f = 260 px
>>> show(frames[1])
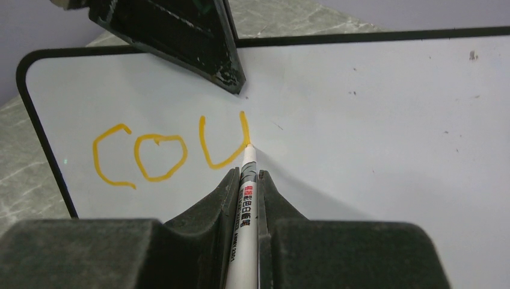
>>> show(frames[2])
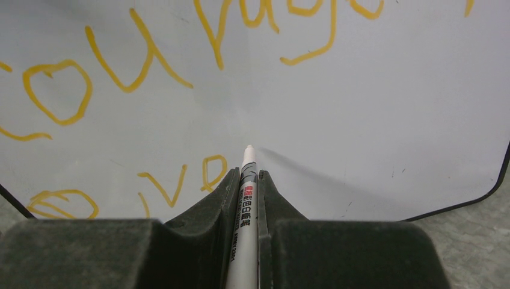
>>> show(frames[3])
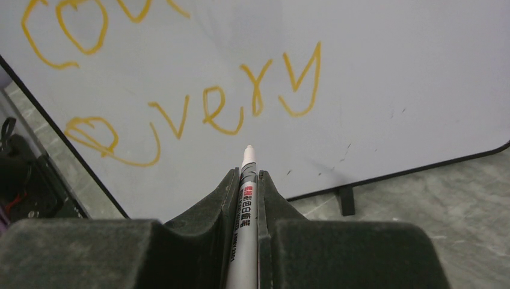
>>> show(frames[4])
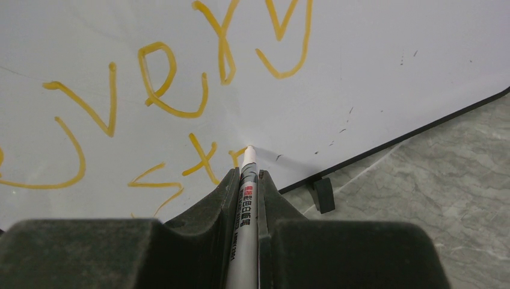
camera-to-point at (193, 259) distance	5.0 centimeters
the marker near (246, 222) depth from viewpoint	10.2 centimeters
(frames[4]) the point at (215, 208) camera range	9.1 centimeters
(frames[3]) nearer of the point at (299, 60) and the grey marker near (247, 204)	the grey marker near (247, 204)
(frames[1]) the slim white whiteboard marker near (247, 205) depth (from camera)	11.2 centimeters
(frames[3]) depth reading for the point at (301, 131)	24.2 centimeters
